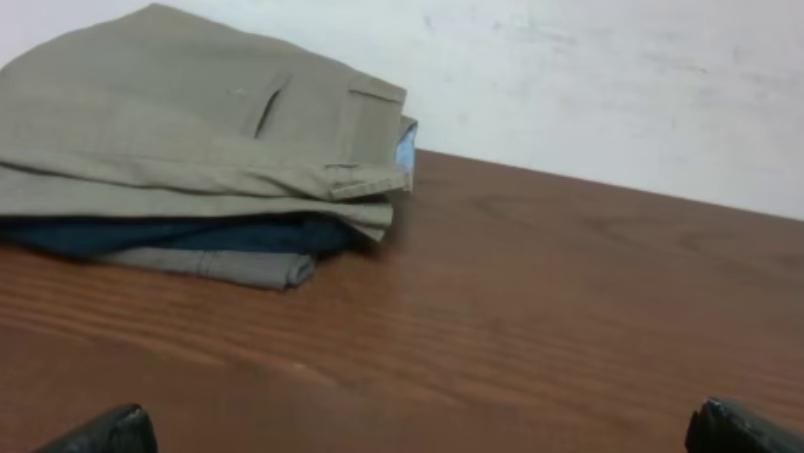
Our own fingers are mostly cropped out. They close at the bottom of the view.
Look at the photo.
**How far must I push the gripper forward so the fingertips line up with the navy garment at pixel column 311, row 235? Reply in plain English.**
Roughly 0.265 meters ahead of the tips.

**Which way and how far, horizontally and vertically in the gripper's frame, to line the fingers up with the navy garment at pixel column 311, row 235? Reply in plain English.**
It's 0.074 meters to the left and 0.096 meters down.

